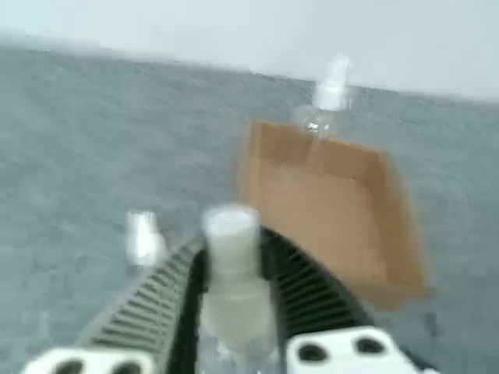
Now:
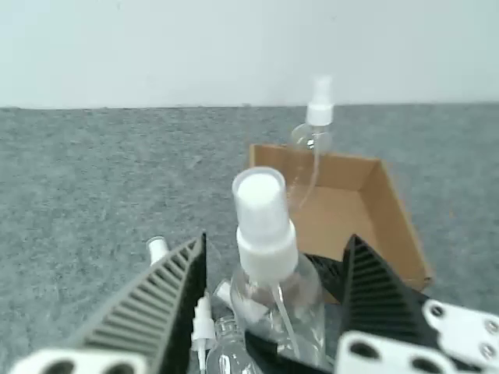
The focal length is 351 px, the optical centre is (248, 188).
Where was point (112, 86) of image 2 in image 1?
[106, 28]
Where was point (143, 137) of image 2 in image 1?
[135, 91]
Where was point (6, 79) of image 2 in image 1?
out of view
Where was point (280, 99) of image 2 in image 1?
[287, 67]
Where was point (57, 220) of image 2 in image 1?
[33, 175]
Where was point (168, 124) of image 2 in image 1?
[164, 79]
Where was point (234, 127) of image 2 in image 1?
[235, 93]
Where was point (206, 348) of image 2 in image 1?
hidden
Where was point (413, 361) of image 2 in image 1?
on the gripper
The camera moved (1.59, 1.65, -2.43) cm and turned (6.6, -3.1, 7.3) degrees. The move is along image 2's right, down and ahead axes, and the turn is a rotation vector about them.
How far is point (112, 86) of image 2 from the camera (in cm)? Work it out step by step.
In image 1: (106, 28)
Lens distortion: small
Without the rotation = (106, 28) rotated by (-6.6, 3.1, -7.3) degrees = (117, 94)
Shift in y = 94 - 86 = 8 px, too small to triangulate
Estimated depth ≈ 45.2 cm
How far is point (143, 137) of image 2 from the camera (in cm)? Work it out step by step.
In image 1: (135, 91)
Lens distortion: small
Without the rotation = (135, 91) rotated by (-6.6, 3.1, -7.3) degrees = (149, 148)
Shift in y = 148 - 137 = 11 px
Pixels from centre = 148 - 188 = -40 px
Depth = (focal length * move down - pixels from centre * move ahead) / shift = (351 * 1.65 - (-40) * (-2.43)) / 11 = (579.15 - 97.2) / 11 = 481.95 / 11 = 43.8 cm
